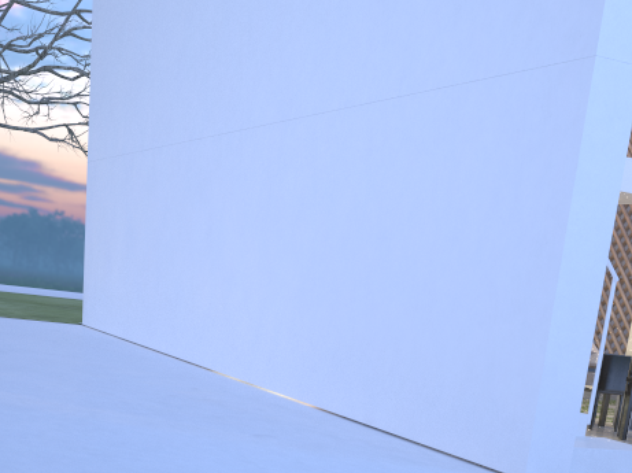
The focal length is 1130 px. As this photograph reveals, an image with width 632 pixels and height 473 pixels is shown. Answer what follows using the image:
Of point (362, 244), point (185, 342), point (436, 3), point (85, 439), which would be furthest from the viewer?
point (185, 342)

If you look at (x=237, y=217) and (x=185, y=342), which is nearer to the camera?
(x=237, y=217)

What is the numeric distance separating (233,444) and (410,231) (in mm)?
1402

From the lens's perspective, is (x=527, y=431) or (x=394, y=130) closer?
(x=527, y=431)

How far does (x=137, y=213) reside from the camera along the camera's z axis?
31.1 feet

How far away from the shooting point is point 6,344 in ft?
25.5

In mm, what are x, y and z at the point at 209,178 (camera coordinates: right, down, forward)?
(-674, -324, 7879)

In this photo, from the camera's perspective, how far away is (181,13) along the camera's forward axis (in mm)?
8687

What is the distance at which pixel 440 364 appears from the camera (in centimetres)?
482

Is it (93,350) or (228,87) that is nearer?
(228,87)

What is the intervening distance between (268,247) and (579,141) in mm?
2878

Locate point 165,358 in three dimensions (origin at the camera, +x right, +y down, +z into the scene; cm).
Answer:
(-105, 80, 819)

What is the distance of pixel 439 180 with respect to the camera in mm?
5049

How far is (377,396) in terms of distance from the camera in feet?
17.4

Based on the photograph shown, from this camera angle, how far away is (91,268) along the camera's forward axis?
35.7 ft

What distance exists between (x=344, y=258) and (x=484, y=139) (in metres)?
1.26

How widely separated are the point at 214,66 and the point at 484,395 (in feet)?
13.1

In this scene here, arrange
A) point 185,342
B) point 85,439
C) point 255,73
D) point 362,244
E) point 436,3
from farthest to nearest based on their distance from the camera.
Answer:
point 185,342
point 255,73
point 362,244
point 436,3
point 85,439

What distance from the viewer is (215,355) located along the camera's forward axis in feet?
24.5

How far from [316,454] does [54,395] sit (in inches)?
59.5

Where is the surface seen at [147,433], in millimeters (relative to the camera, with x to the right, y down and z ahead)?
(-634, 691, 4305)

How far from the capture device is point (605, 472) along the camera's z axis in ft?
14.2

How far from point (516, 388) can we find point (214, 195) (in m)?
3.81
